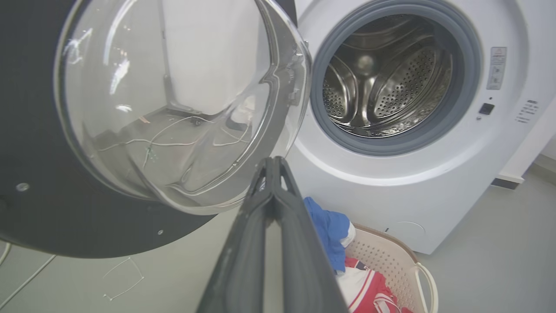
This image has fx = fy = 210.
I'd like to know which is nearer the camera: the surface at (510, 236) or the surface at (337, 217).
The surface at (337, 217), it seems.
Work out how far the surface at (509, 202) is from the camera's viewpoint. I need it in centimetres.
It's 94.6 cm away.
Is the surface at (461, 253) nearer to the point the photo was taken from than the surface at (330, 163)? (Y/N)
N
